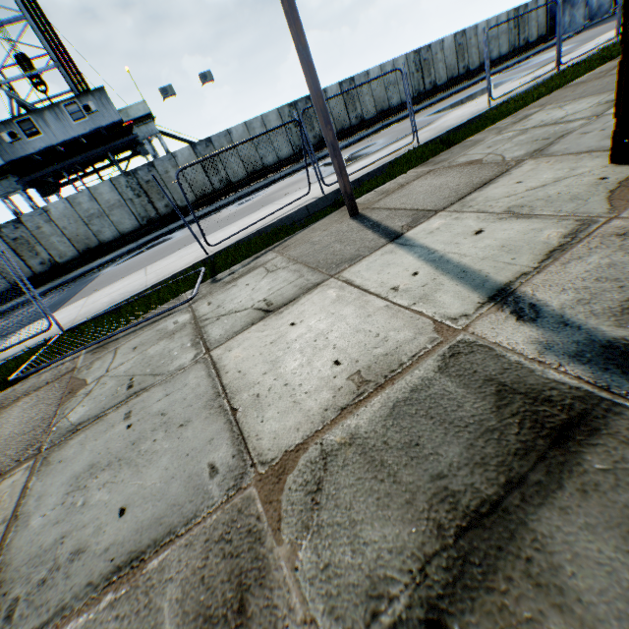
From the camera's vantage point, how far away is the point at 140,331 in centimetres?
537

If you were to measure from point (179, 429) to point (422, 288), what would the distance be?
2.70 metres

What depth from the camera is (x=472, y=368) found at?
2199 millimetres

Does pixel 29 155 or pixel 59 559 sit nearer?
pixel 59 559

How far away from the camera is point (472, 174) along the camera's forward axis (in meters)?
5.69

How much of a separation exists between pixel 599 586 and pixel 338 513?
1.09 meters

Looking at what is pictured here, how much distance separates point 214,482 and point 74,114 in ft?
82.5

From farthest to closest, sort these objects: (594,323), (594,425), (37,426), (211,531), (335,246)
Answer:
(335,246)
(37,426)
(594,323)
(211,531)
(594,425)

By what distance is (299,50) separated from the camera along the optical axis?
4969mm

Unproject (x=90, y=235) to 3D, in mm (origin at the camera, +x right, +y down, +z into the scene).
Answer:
(-12775, -4520, 17969)

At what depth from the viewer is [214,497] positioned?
2.11m

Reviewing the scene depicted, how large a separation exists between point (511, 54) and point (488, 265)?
35.8 meters

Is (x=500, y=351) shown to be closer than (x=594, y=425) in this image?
No

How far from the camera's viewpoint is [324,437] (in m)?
2.18

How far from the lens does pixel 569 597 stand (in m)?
1.18

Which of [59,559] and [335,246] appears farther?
[335,246]

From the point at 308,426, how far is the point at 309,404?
208 mm

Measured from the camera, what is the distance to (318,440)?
2.17 metres

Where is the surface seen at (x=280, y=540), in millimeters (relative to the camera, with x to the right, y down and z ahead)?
(-187, 1241, 1730)

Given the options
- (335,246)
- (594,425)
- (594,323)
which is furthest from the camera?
(335,246)

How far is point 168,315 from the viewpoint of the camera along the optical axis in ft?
18.0

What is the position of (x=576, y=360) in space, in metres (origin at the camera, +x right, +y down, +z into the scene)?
(1.63, 0.28, 1.96)

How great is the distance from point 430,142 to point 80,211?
18331 millimetres
